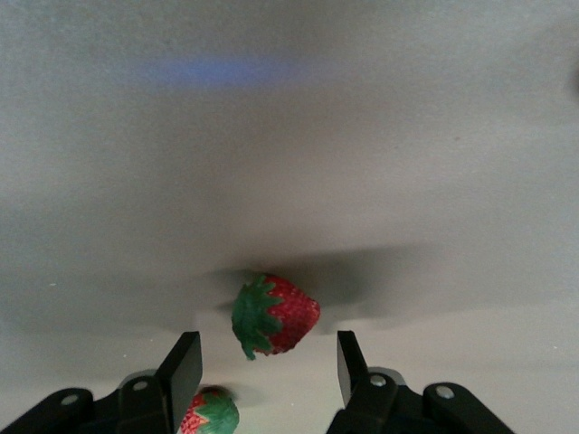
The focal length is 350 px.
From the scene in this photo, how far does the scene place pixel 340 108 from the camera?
0.105 m

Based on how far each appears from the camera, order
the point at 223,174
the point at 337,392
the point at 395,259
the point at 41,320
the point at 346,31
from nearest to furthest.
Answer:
the point at 346,31
the point at 223,174
the point at 395,259
the point at 41,320
the point at 337,392

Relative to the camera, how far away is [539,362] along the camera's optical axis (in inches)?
7.39

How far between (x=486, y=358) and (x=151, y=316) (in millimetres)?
176

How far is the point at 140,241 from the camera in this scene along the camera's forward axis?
0.139 m

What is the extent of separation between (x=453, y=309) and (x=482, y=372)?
0.063 metres

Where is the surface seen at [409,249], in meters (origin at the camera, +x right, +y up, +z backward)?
(0.047, -0.012, -0.139)

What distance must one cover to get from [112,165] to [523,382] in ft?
0.787

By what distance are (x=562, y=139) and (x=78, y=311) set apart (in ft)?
0.686

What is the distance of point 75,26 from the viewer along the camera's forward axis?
0.092 meters

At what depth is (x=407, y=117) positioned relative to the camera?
0.347 feet

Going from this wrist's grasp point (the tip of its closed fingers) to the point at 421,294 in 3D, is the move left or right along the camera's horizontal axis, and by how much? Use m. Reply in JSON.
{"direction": "right", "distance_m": 0.069}

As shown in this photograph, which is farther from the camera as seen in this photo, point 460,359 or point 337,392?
point 337,392

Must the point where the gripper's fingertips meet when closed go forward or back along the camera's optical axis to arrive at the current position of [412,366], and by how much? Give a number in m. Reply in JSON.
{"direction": "forward", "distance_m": 0.029}

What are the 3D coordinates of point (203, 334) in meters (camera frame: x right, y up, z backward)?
(-0.045, -0.059, -0.177)

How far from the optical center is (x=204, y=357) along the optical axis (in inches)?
7.49

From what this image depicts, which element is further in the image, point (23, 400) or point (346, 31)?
point (23, 400)

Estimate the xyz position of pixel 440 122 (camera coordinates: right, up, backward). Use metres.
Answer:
(0.045, 0.029, -0.107)

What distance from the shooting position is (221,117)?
0.107 meters

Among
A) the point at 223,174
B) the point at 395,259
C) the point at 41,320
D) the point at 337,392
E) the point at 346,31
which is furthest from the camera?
the point at 337,392

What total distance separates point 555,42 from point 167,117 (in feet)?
0.362

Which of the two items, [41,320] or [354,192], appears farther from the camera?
[41,320]

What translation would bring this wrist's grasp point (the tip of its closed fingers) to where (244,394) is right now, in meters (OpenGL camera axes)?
(-0.018, -0.049, -0.051)

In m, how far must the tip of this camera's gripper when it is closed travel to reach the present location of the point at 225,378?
0.059

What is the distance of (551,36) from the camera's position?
0.300ft

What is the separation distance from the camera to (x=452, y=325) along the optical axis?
16.9cm

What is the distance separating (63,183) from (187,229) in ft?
0.149
